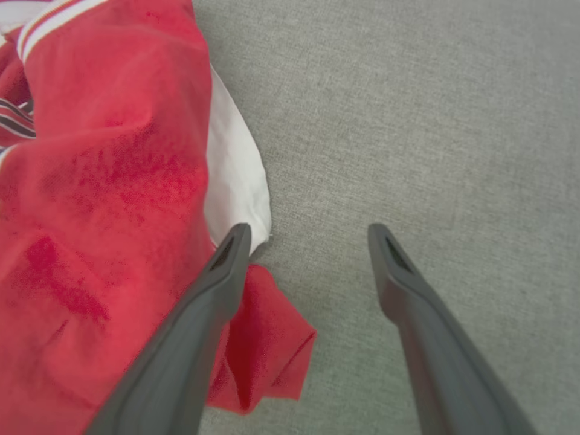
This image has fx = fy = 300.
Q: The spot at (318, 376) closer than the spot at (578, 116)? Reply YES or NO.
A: YES
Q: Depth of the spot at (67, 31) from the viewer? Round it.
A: 0.12m
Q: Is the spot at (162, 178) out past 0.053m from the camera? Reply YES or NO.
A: YES
